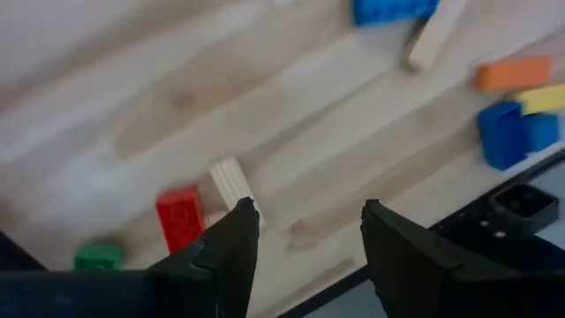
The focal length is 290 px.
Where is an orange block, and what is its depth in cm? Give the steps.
Pixel: (521, 71)
Edge pixels: (511, 58), (516, 88)
Apparent size = √((516 - 511)² + (88 - 58)²) = 30 px
Physical size ≈ 2.9 cm
Distance from the camera = focal length × physical size / apparent size = 290 × 2.9 / 30 = 28.0 cm
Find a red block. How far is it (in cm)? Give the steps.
Pixel: (179, 203)
Edge pixels: (161, 224), (201, 212)
Apparent size = √((201 - 161)² + (224 - 212)²) = 42 px
Physical size ≈ 3.4 cm
Distance from the camera = focal length × physical size / apparent size = 290 × 3.4 / 42 = 23.5 cm
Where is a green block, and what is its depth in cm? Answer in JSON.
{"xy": [99, 256], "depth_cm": 23.9}
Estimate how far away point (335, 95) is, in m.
0.251
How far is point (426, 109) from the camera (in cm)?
27.5
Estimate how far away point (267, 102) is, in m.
0.242
